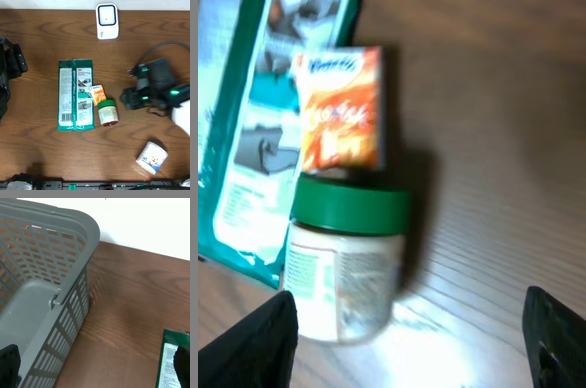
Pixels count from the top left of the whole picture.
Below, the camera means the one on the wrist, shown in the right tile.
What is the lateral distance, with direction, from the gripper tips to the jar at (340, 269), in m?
left 0.032
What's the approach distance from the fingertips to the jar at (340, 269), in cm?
7.3
